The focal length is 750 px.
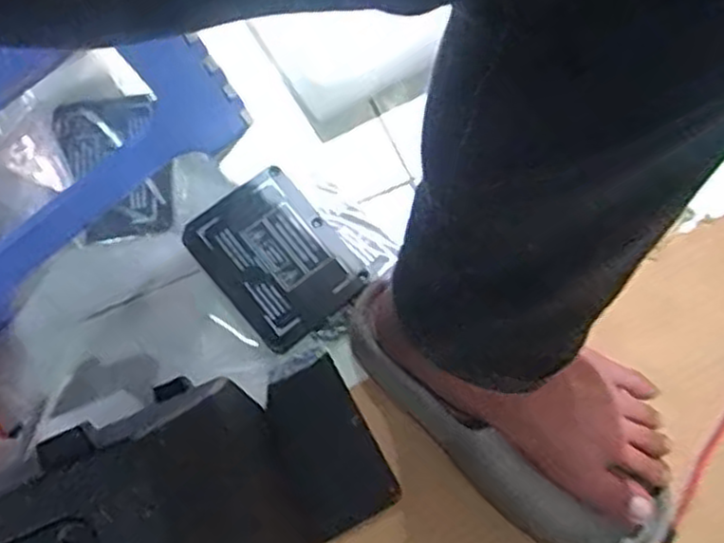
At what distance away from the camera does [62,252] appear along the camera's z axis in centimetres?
65.1

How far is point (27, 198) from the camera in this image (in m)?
0.673

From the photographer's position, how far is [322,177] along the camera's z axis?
676 millimetres

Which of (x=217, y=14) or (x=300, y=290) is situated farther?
(x=300, y=290)

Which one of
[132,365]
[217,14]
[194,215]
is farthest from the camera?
[194,215]

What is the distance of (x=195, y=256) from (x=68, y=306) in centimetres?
11.6

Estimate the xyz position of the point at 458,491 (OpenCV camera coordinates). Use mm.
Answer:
(74, 169, 580)

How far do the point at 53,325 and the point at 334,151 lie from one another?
283 millimetres

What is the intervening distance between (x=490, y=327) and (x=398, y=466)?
20.8 centimetres

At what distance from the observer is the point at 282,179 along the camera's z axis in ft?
2.178

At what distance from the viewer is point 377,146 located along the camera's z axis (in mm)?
677

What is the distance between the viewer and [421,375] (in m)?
0.562

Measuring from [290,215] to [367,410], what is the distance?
178 mm

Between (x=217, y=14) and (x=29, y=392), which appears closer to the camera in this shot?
(x=217, y=14)

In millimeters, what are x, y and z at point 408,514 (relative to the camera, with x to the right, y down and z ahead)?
(36, 186, 576)

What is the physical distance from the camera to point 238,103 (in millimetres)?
660

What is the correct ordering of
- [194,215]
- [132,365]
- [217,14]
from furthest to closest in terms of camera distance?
[194,215] > [132,365] > [217,14]

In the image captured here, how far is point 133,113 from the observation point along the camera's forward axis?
69.1 centimetres

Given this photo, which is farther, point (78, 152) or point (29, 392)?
point (78, 152)

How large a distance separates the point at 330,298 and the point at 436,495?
17.9 centimetres

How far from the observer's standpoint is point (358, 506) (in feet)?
1.798

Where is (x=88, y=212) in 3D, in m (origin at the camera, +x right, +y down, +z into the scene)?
(-0.237, -0.052, 0.655)

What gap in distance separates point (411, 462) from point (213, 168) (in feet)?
1.022
